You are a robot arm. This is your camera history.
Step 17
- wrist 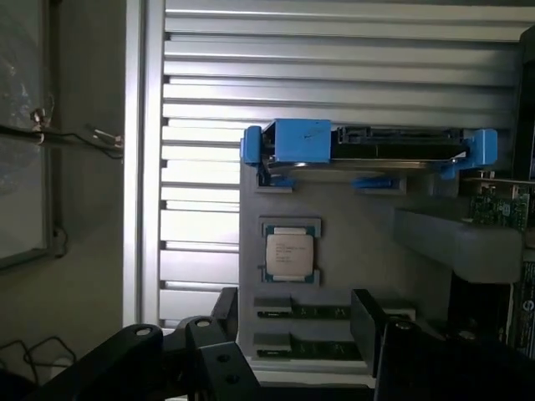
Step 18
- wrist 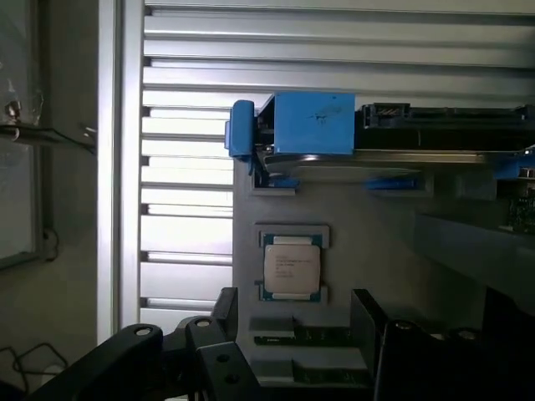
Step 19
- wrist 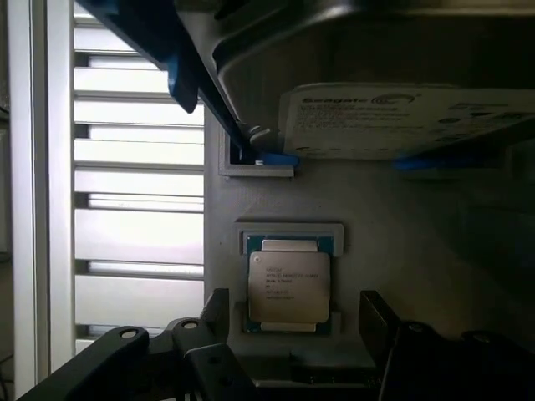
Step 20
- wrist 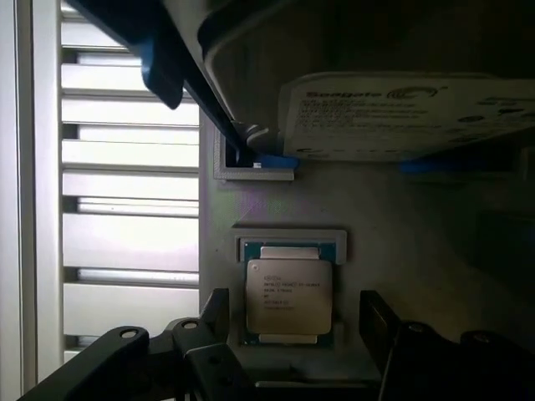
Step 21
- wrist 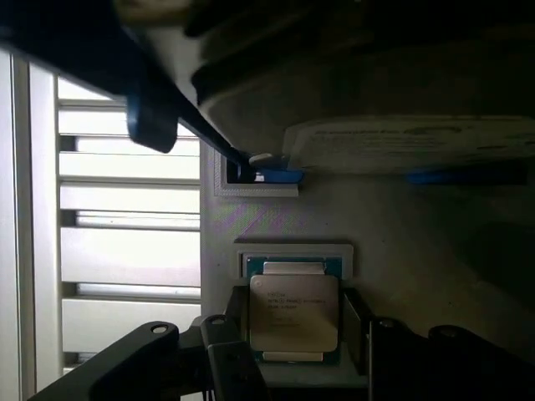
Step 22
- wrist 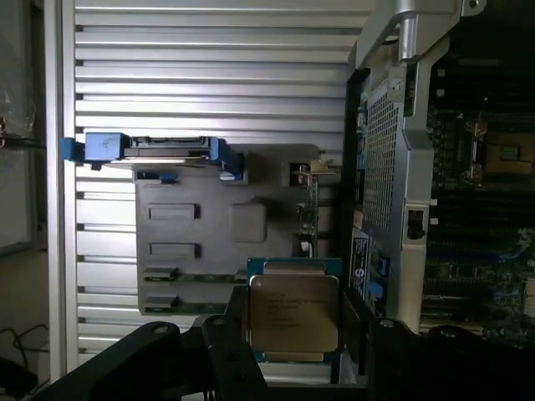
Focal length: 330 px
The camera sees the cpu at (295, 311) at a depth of 144 mm.
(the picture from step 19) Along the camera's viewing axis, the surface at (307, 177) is 179 mm out.
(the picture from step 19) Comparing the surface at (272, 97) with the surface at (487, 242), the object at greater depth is the surface at (487, 242).
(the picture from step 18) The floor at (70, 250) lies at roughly 1124 mm from the camera.
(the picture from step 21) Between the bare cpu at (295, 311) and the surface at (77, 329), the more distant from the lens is the surface at (77, 329).
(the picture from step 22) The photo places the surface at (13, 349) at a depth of 1319 mm.
